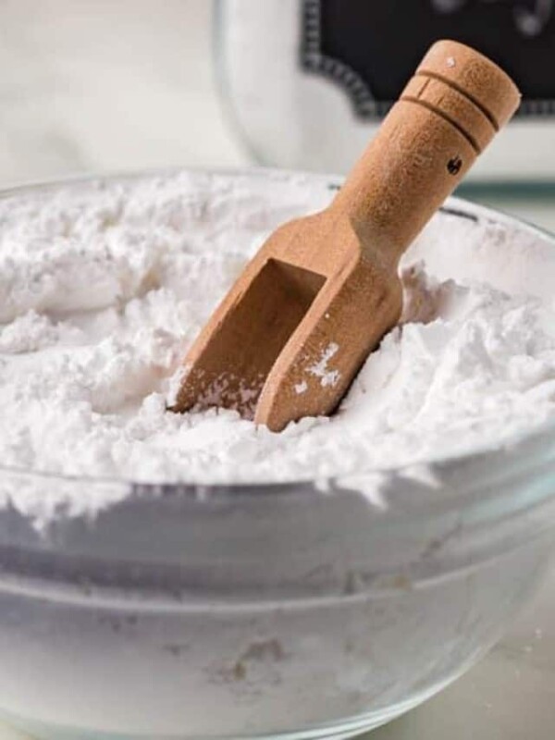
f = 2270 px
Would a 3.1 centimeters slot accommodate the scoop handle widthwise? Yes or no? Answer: Yes.
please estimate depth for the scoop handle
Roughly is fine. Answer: I'd estimate 41 centimeters.
